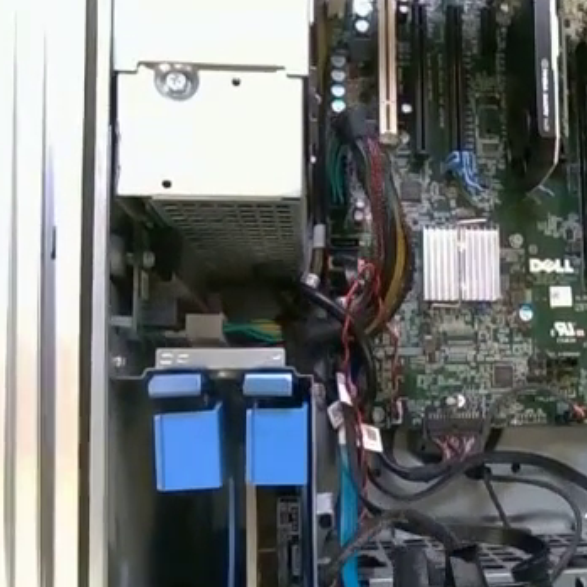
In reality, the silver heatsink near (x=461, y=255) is 1.7 inches wide.
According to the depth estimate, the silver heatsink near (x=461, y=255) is 14.7 inches from the camera.
